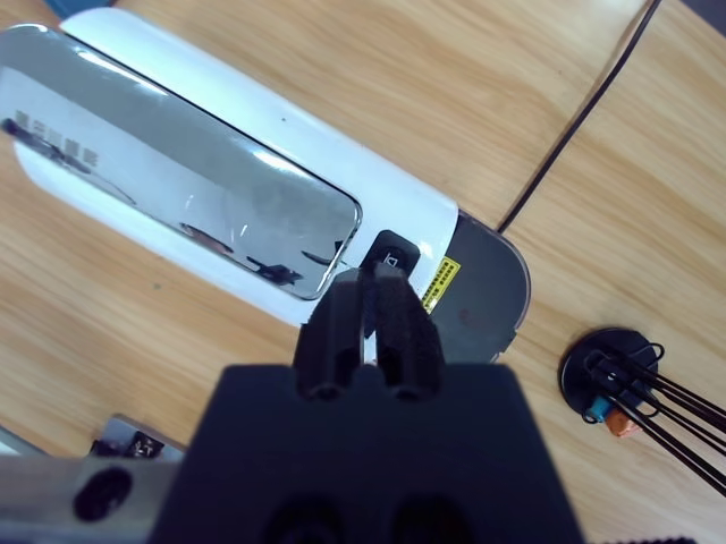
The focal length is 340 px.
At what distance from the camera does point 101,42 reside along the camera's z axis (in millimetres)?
134

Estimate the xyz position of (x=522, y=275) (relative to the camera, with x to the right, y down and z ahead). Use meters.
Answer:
(0.088, -0.007, 0.196)

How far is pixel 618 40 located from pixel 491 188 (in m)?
0.185

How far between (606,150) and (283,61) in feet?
1.101

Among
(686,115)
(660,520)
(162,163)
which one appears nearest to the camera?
(162,163)

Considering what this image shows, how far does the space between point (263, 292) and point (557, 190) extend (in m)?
0.327

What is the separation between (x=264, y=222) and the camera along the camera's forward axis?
13.9 cm

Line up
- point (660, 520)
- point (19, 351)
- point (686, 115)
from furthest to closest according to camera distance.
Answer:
point (660, 520) > point (19, 351) > point (686, 115)

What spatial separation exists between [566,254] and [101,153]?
39.1cm

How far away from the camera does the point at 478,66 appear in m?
0.327

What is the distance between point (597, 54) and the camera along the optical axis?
323 millimetres

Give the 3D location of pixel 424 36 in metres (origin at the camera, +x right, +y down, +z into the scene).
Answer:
(0.051, -0.242, 0.323)

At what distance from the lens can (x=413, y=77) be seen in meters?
0.330

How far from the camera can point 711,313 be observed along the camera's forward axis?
37.1 cm

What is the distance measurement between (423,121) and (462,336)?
0.237m

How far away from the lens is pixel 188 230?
14.4cm

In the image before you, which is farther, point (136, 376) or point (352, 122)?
point (136, 376)

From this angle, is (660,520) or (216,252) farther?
(660,520)

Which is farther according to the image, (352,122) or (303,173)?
(352,122)

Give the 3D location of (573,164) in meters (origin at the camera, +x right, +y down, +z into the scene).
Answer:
(0.206, -0.125, 0.343)

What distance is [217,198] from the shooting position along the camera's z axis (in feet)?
0.451

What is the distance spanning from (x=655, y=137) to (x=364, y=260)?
37.9 centimetres

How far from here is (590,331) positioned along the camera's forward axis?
37.7 centimetres
